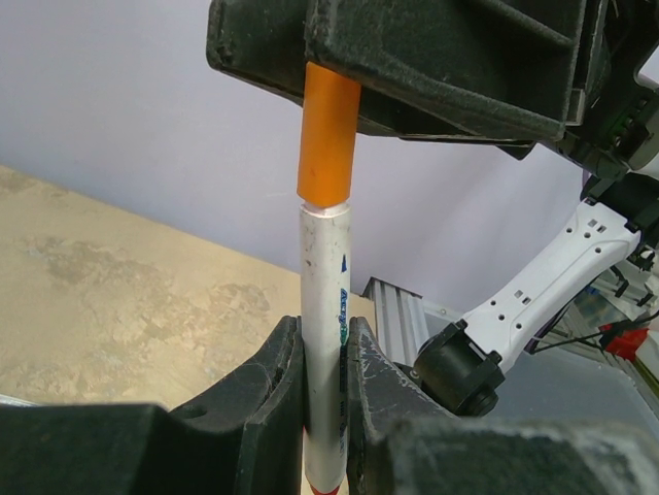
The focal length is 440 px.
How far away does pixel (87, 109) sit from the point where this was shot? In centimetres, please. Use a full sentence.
The range from the camera to pixel (87, 109) is 65.5 cm.

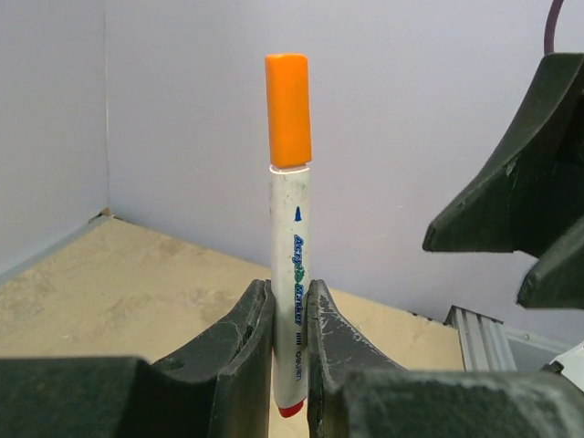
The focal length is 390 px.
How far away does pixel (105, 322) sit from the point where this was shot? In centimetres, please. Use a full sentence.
The range from the camera to pixel (105, 322) is 56.7 cm.

